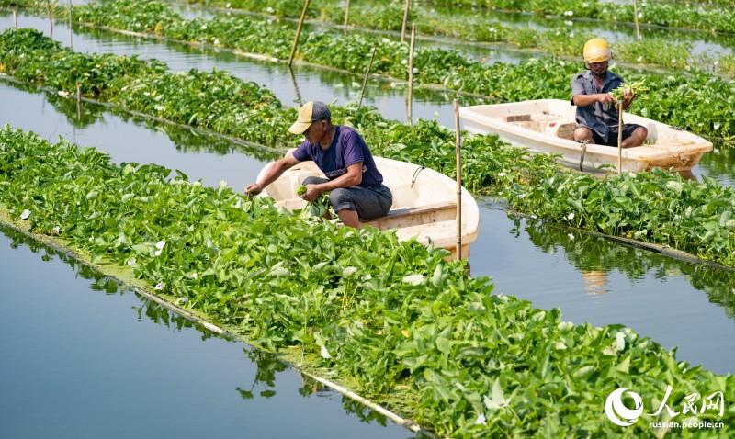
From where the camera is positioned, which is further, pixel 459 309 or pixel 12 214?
pixel 12 214

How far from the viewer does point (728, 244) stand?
867cm

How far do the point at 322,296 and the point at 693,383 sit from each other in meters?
2.49

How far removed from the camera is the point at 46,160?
35.9 feet

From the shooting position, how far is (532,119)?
13422 mm

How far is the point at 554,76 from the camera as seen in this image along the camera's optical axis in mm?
15367

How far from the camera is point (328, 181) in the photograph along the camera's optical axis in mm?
8781

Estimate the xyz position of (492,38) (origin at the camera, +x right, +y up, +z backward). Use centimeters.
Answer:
(239, 346, -2259)

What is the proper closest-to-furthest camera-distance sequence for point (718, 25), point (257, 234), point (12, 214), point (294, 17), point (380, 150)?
point (257, 234), point (12, 214), point (380, 150), point (718, 25), point (294, 17)

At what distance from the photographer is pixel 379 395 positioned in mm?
6355

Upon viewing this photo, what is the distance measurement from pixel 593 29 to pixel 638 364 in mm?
18786

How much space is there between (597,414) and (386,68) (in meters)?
13.8

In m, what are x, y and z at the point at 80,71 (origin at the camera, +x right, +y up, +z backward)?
(-4.25, 2.19, -17.52)

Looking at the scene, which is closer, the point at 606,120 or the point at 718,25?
the point at 606,120

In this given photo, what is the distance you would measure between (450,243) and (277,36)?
45.1ft

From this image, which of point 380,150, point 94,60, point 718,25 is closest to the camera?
point 380,150

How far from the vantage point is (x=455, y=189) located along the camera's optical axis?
364 inches

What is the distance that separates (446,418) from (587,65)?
6531 millimetres

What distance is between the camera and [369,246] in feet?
25.1

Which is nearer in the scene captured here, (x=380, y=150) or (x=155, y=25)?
(x=380, y=150)

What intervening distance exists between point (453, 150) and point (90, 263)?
4.14 metres

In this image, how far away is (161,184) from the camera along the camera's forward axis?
31.9 ft

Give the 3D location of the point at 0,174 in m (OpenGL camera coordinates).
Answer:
(-3.35, 0.41, -10.80)
